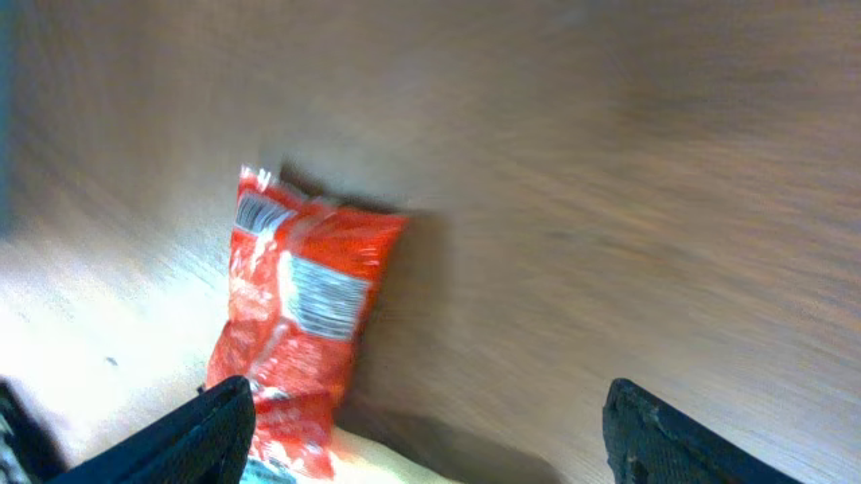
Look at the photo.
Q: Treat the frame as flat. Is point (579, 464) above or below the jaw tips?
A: Below.
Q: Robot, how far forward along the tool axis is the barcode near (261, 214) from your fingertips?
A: 5.6 in.
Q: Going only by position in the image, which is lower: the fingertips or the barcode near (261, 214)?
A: The fingertips.
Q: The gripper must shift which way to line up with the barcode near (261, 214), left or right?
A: Left.
